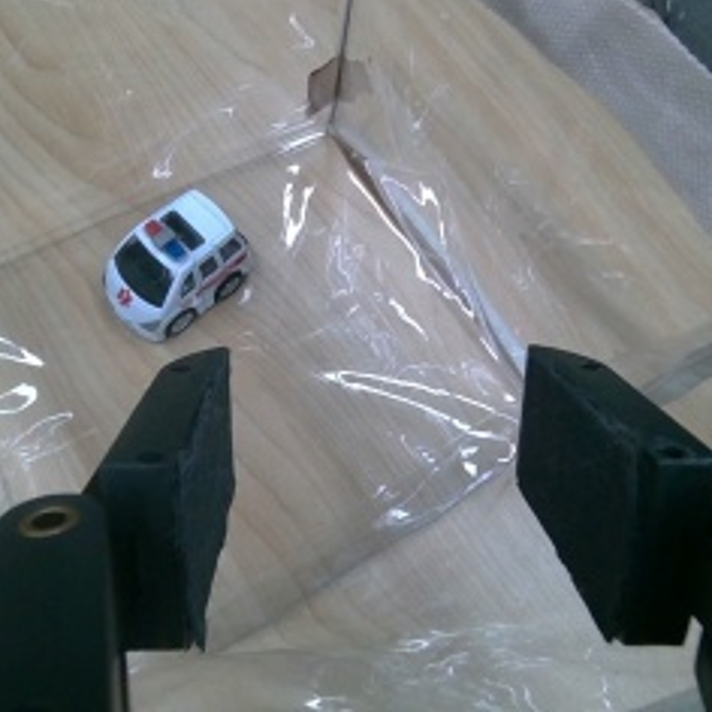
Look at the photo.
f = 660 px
(1) With pixel x increasing to the right, is the white toy car's x-coordinate minus the image centre's x positive or negative?
Solution: negative
(2) Poking the white toy car so it moves toward the image's vertical centre line: left or right side?
Solution: left
